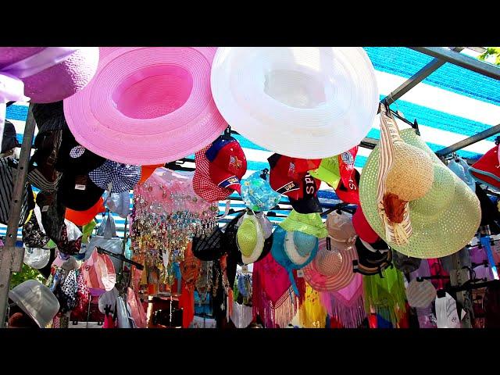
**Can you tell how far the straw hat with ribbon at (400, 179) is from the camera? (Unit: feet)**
~5ft

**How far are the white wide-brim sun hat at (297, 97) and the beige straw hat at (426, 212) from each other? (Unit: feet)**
~2ft

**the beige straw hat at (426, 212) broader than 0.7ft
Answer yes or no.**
Yes

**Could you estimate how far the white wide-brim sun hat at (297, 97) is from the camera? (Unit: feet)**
~5ft

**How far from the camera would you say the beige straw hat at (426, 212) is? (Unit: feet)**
~6ft

